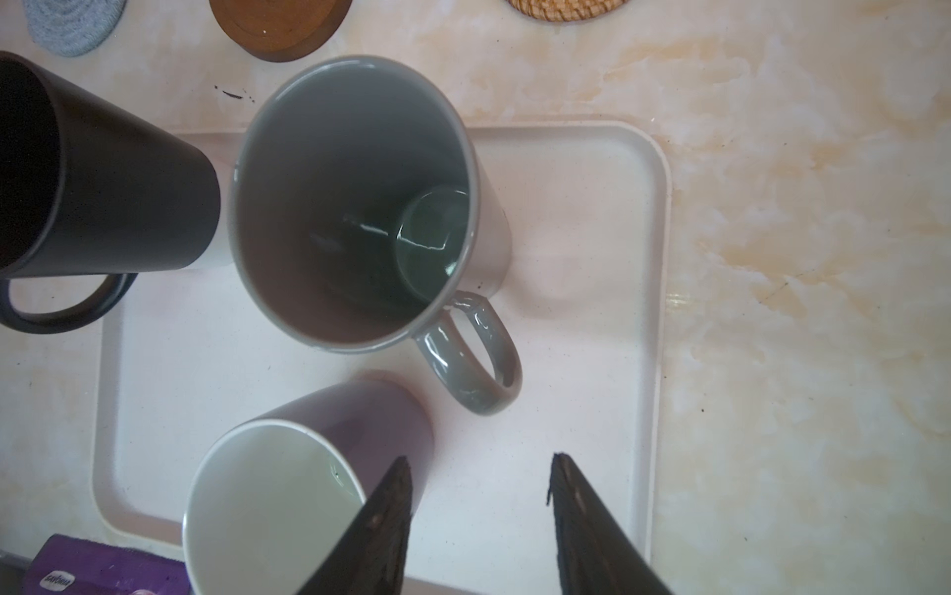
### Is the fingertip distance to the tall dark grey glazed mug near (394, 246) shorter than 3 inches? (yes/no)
No.

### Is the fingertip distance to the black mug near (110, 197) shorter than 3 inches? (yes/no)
No.

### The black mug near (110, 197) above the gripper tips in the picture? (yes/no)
Yes.

